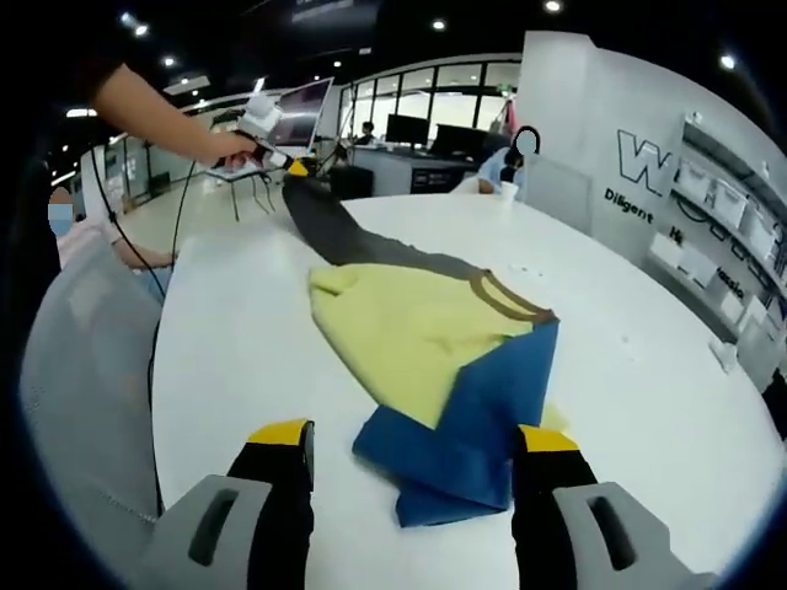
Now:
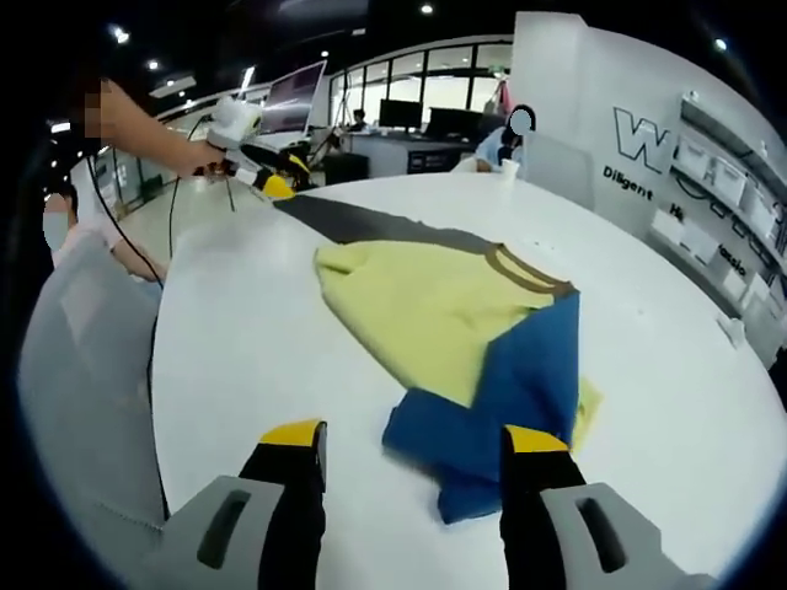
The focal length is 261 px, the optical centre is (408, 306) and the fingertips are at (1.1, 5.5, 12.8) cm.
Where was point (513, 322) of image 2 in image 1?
[487, 349]
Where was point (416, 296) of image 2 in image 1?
[397, 320]
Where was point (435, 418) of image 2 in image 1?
[401, 434]
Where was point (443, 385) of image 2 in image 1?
[412, 405]
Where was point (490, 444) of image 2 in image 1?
[447, 461]
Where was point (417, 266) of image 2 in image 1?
[402, 290]
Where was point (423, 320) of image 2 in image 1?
[402, 343]
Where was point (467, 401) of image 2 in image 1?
[433, 422]
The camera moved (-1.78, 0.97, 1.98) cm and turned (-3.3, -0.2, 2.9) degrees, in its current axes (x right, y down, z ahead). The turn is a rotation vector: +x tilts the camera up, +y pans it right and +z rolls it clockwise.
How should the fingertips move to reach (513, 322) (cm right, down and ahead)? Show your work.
Match in image 1: (487, 349)
Lens distortion: too large to triangulate
Depth ≈ 24.7 cm
Right of the camera ≈ 10.5 cm
Down from the camera ≈ 1.6 cm
From the fingertips = (right, down, depth) - fingertips = (10.5, 1.6, 24.7) - (1.1, 5.5, 12.8) = (9.4, -3.9, 11.9) cm
Between the fingers? no
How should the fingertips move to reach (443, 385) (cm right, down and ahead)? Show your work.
Match in image 1: (412, 405)
Lens distortion: small
Without the rotation = (412, 405) rotated by (3.3, 0.2, -2.9) degrees = (417, 388)
Parallax in x = 417 - 443 = -26 px
Pixels from centre = 417 - 408 = 9 px
Depth = (focal length · move right - pixels from centre · move ahead) / parallax = (261 · (-1.78) - 9 · 1.98) / (-26) = (-464.58 - 17.82) / (-26) = -482.4 / (-26) = 18.6 cm
Right of the camera ≈ 2.6 cm
Down from the camera ≈ 5.8 cm
From the fingertips = (right, down, depth) - fingertips = (2.6, 5.8, 18.6) - (1.1, 5.5, 12.8) = (1.5, 0.3, 5.8) cm
Between the fingers? no
